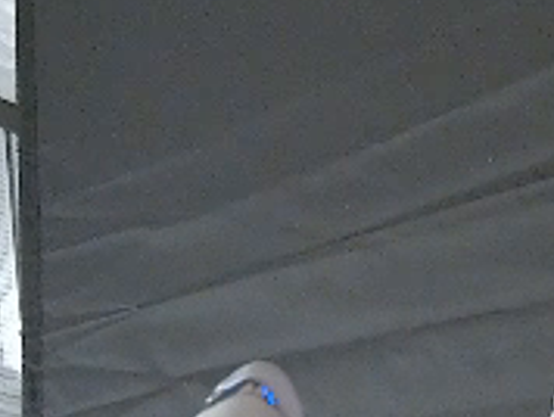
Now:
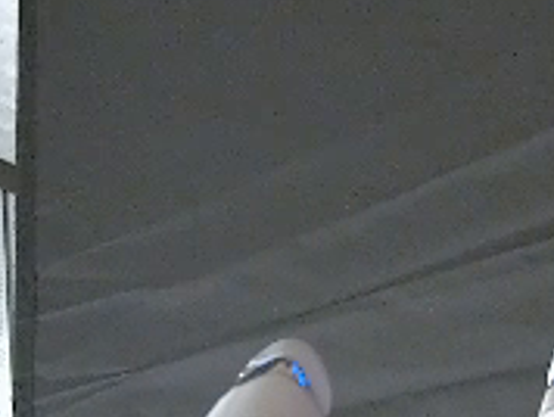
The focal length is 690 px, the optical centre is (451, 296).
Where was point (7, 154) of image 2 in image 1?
[8, 93]
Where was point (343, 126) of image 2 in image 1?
[340, 66]
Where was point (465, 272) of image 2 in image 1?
[458, 212]
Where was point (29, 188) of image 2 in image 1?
[30, 128]
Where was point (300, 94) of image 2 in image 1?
[297, 34]
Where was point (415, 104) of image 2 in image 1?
[411, 44]
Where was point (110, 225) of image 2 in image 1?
[111, 165]
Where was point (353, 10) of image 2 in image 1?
out of view
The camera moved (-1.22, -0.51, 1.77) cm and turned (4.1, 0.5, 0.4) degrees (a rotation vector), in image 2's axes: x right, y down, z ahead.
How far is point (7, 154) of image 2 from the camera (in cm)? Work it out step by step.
Same point in image 1: (8, 93)
Lens distortion: small, but non-square pixels can throw off triangulation
Depth by eye ≈ 181.9 cm
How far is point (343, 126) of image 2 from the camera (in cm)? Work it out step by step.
Same point in image 1: (340, 66)
Lens distortion: small, but non-square pixels can throw off triangulation
Depth by eye ≈ 76.2 cm
